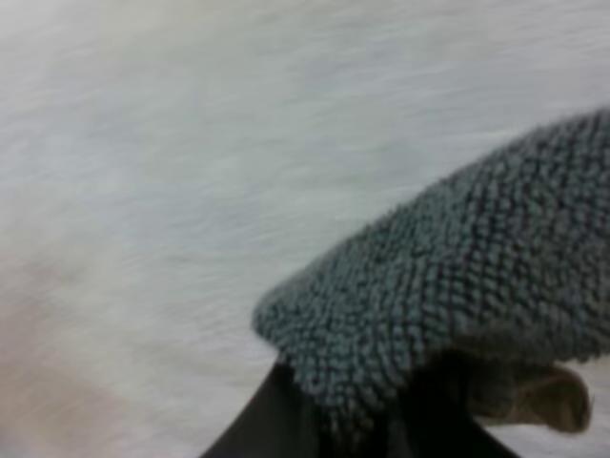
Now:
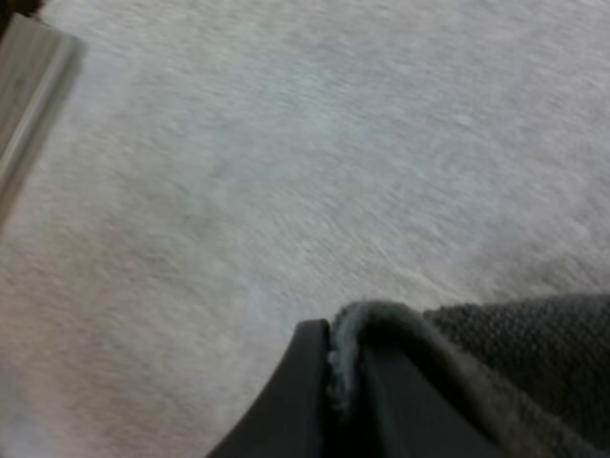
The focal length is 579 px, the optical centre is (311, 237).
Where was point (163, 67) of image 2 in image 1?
[28, 174]
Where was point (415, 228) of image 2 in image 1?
[187, 215]
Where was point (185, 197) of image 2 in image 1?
[65, 255]
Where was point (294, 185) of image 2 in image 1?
[121, 218]
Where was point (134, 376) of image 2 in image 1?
[73, 385]
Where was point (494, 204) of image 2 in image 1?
[219, 183]
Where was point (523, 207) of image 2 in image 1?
[233, 178]
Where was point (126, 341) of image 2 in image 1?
[61, 365]
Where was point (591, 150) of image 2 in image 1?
[253, 129]
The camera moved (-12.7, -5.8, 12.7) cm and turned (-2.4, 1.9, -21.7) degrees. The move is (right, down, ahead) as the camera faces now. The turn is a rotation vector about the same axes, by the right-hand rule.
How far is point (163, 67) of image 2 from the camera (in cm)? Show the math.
Same point in image 1: (28, 174)
Lens distortion: small
With the camera's turn undone = (28, 174) rotated by (2.4, -1.9, 21.7) degrees = (51, 42)
Parallax in x = 51 − 163 = -112 px
Pixels from centre = 51 − 311 = -260 px
Depth = (focal length × move right − pixels from centre × move ahead) ÷ parallax = (579 × (-12.7) − (-260) × 12.7) ÷ (-112) = (-7353.3 − (-3302)) ÷ (-112) = -4051.3 ÷ (-112) = 36.2 cm
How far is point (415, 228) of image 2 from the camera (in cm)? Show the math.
Same point in image 1: (187, 215)
Lens distortion: small
With the camera's turn undone = (187, 215) rotated by (2.4, -1.9, 21.7) degrees = (188, 143)
Parallax in x = 188 − 415 = -227 px
Pixels from centre = 188 − 311 = -123 px
Depth = (focal length × move right − pixels from centre × move ahead) ÷ parallax = (579 × (-12.7) − (-123) × 12.7) ÷ (-227) = (-7353.3 − (-1562.1)) ÷ (-227) = -5791.2 ÷ (-227) = 25.5 cm
